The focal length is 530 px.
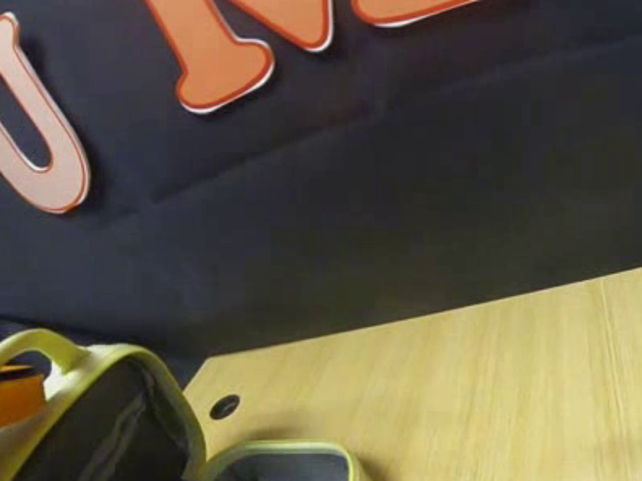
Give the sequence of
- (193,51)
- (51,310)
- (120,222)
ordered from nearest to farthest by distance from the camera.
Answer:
(193,51) < (120,222) < (51,310)

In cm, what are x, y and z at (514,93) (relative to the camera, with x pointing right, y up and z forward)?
(16.7, 15.4, 43.0)

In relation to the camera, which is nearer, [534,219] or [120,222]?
[534,219]

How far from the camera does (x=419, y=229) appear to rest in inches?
22.13

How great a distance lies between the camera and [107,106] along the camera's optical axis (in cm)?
56.7

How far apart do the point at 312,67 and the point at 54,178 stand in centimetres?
42.5

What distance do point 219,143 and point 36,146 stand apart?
30.4cm

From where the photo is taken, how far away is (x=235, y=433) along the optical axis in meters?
0.668

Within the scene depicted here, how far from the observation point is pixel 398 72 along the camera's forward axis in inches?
17.75

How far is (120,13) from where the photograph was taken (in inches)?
19.08

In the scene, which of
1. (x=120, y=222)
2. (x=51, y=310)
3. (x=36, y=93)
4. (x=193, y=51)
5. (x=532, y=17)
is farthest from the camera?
(x=51, y=310)

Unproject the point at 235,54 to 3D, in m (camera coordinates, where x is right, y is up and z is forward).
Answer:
(-0.090, 0.207, 0.483)

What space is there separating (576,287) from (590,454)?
255 mm

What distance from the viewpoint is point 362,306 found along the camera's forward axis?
0.669m

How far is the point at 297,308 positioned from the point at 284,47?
39.2cm

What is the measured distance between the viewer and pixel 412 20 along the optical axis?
41.5cm

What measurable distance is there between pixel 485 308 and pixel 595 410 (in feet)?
0.775

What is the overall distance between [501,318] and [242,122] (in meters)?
0.388

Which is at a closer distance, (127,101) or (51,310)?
(127,101)

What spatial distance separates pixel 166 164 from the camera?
59.9 centimetres

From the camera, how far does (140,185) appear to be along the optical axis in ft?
2.079

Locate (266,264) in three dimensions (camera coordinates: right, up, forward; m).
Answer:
(-0.070, -0.034, 0.664)

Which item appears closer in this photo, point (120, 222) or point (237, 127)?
point (237, 127)
